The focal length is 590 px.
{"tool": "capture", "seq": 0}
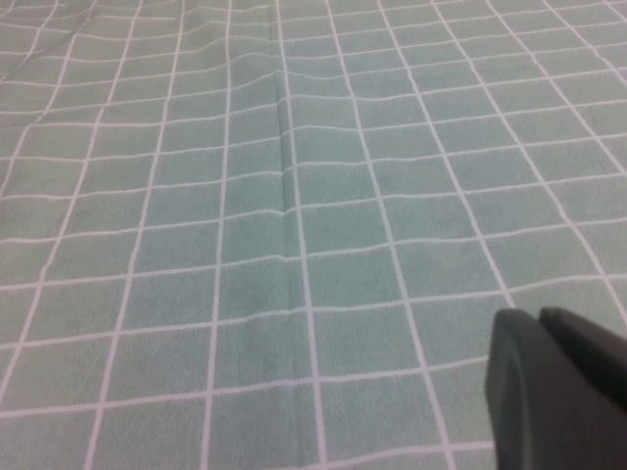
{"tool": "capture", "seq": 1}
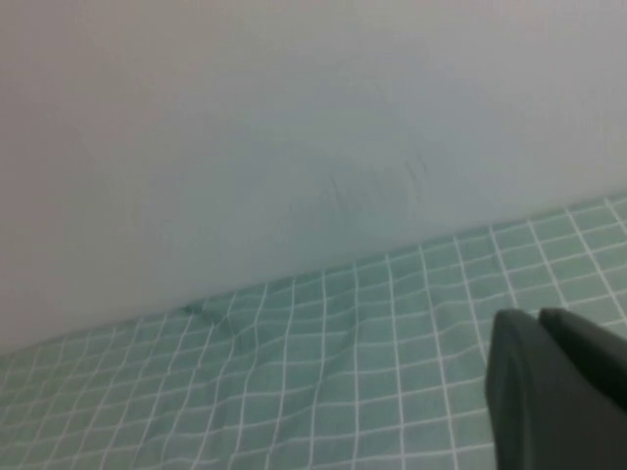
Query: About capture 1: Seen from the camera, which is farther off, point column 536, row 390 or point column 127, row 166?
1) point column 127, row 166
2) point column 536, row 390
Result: 1
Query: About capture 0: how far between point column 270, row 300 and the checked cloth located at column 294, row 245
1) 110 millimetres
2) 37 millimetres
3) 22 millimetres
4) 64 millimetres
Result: 2
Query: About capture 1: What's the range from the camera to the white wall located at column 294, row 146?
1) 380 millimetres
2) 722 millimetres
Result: 2
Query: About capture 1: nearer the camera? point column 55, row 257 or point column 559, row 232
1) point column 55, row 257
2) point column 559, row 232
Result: 2
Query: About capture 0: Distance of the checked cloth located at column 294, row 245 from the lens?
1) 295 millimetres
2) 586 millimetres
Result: 1
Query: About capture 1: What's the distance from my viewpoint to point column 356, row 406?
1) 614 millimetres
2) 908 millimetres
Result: 1
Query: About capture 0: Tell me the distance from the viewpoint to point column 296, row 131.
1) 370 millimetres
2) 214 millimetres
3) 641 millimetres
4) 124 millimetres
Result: 1
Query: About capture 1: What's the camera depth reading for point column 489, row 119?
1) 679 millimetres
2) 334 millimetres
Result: 1
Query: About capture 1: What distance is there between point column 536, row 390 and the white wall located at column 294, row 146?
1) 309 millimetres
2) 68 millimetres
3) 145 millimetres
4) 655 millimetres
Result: 4
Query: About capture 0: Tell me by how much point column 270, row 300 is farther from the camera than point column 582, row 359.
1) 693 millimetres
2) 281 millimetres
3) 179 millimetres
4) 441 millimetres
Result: 3
